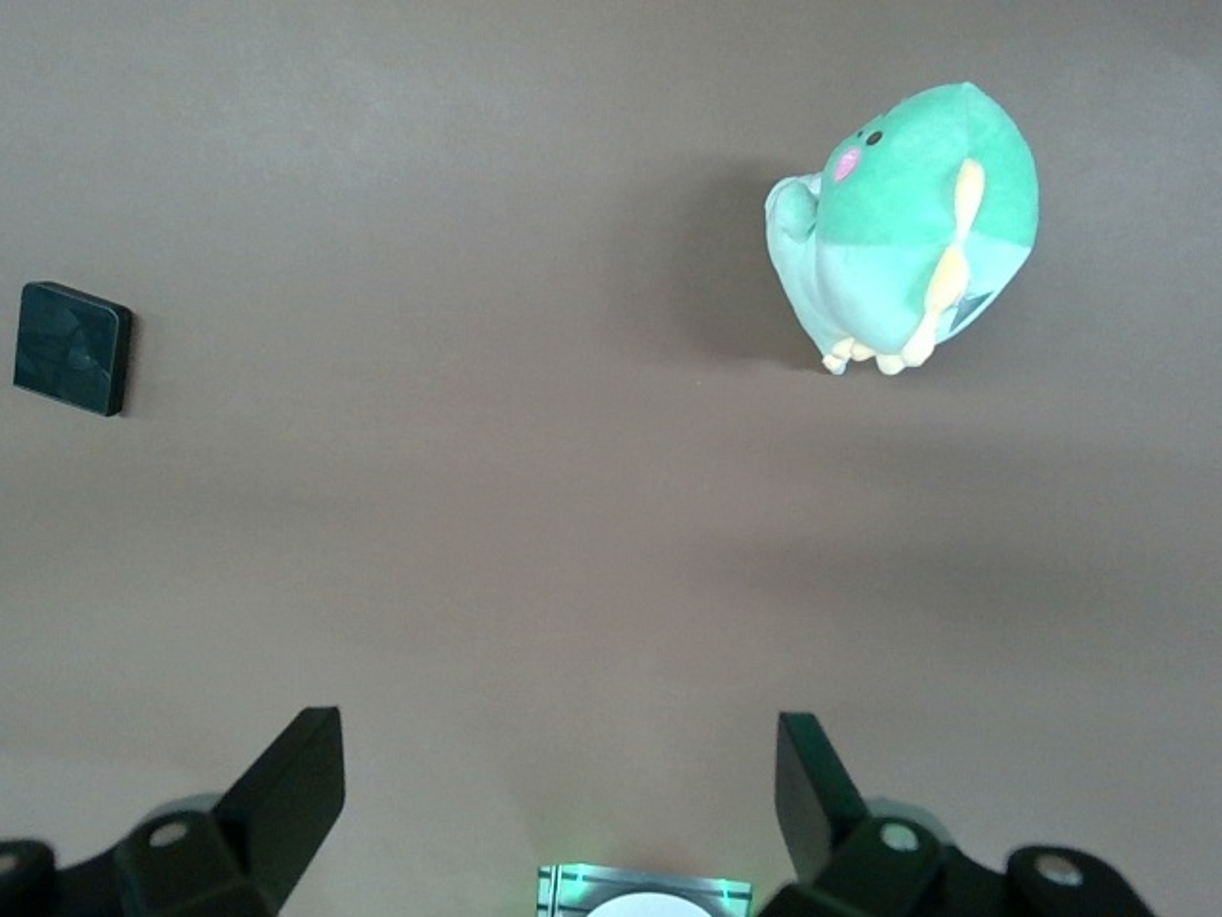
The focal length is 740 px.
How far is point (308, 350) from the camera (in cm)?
54.7
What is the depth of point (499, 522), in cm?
57.8
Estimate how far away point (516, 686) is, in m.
0.617
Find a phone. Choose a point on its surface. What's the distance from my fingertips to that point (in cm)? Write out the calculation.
Where the fingertips would meet: pixel (567, 730), depth: about 16.4 cm
Phone: pixel (73, 348), depth: about 53.9 cm
Forward = object depth - fingertip depth = 53.9 - 16.4 = 37.5 cm
Right of the fingertips: about -38.9 cm
Down from the fingertips: about -14.3 cm
Straight-line distance = sqrt(forward^2 + right^2 + down^2) = sqrt(37.5^2 + (-38.9)^2 + (-14.3)^2) = 55.9 cm
